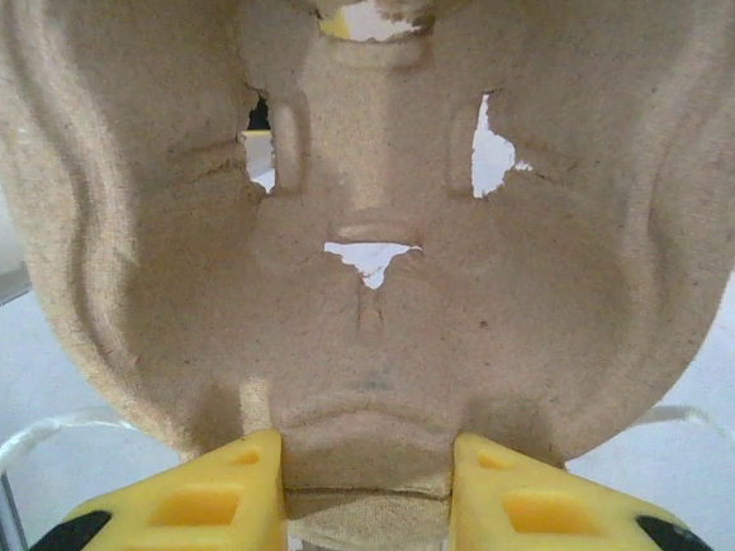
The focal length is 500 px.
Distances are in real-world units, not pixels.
The direct distance between the spot at column 260, row 55 and the spot at column 28, row 164 works out to five centimetres.
The camera is separated from the spot at column 370, row 327 by ten centimetres.
The estimated depth of the spot at column 583, row 533 from the camera is six centimetres.
